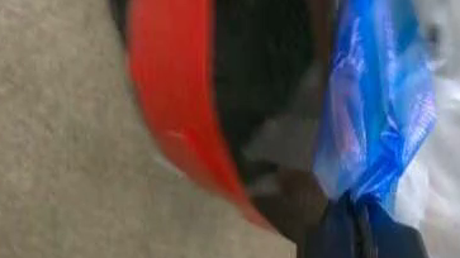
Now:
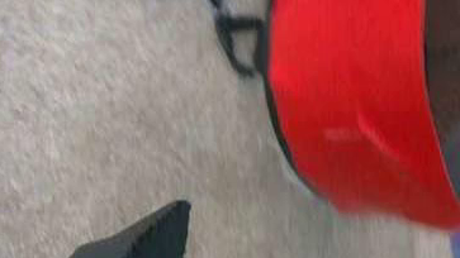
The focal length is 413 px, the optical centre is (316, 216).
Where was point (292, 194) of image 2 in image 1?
[175, 186]
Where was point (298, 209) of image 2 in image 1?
[180, 202]
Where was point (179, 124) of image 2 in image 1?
[53, 90]
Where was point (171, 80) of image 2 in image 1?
[49, 41]
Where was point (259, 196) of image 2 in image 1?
[138, 182]
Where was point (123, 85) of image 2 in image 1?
out of view
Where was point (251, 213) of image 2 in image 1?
[127, 198]
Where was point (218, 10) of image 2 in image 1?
out of view
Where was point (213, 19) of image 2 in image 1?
out of view
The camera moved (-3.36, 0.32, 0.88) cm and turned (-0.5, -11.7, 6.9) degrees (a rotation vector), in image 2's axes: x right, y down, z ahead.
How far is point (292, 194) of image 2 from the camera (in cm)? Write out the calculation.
Same point in image 1: (175, 186)
Lens distortion: small, but non-square pixels can throw off triangulation
Depth: about 44.4 cm
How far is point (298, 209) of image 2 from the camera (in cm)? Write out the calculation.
Same point in image 1: (180, 202)
Lens distortion: small
With the camera's turn undone = (180, 202) rotated by (0.5, 11.7, -6.9) degrees = (268, 210)
Shift in x = 268 - 298 = -30 px
Pixels from centre = 268 - 316 = -48 px
Depth = (focal length * move right - pixels from centre * move ahead) / shift = (413 * (-3.36) - (-48) * 0.88) / (-30) = (-1387.68 - (-42.24)) / (-30) = -1345.44 / (-30) = 44.8 cm
